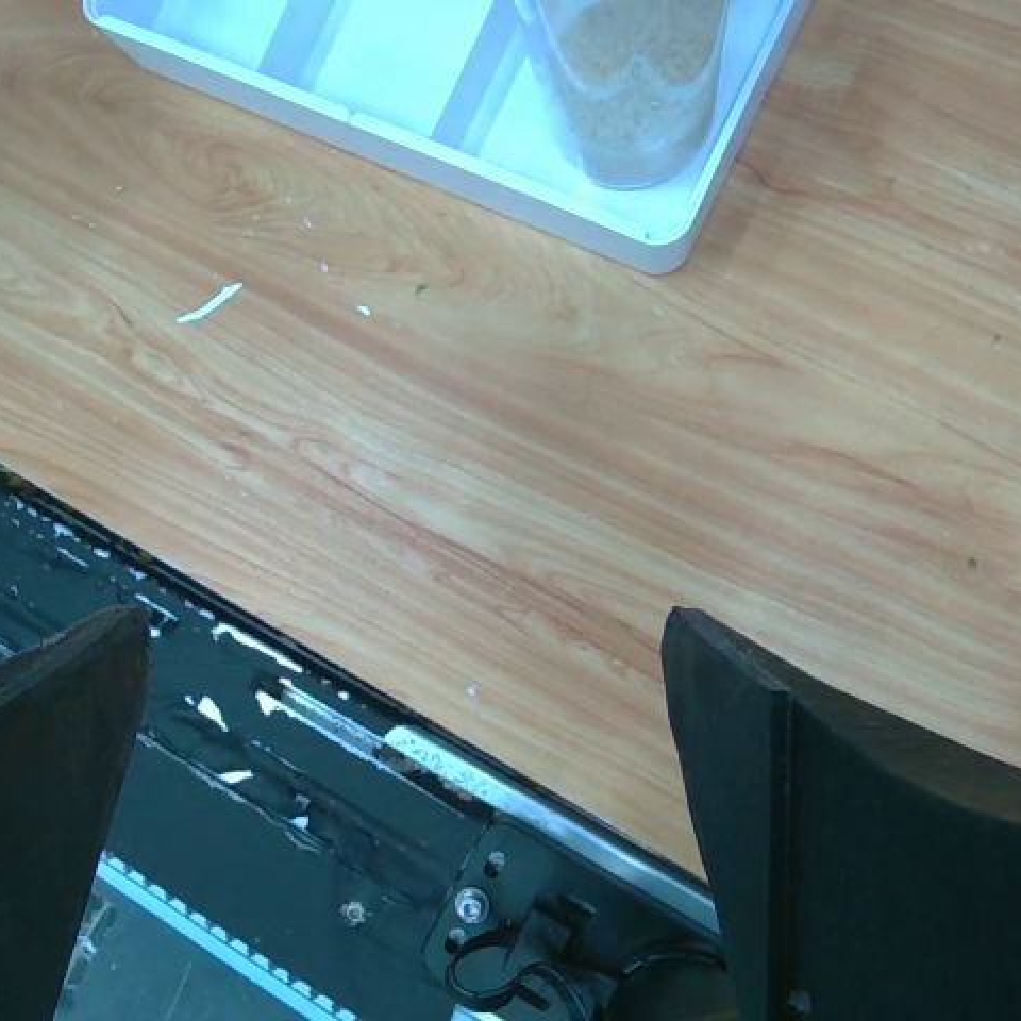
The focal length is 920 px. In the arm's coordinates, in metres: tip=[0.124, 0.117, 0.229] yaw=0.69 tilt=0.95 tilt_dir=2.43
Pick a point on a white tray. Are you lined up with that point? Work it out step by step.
White tray: pixel (392, 75)
Going straight down, the gripper lands at: (553, 589)
Gap right in the image ≈ -0.064 m
Gap up in the image ≈ 0.215 m
Image right, in the arm's axes = (cos(yaw), sin(yaw)) = (cos(0.69), sin(0.69)) = (0.771, 0.637)
Image up, in the arm's axes = (-sin(yaw), cos(yaw)) = (-0.637, 0.771)
Move = gap right × image right + gap up × image up = -0.064 × (0.771, 0.637) + 0.215 × (-0.637, 0.771) = (-0.186, 0.125) m
Target = tip + move = (0.124, 0.117) + (-0.186, 0.125) = (-0.062, 0.242) m
Length of the move = √((-0.186)² + 0.125²) = 0.224 m
Lined up (within 0.02 m)? 0.224 ≥ 0.02, so no
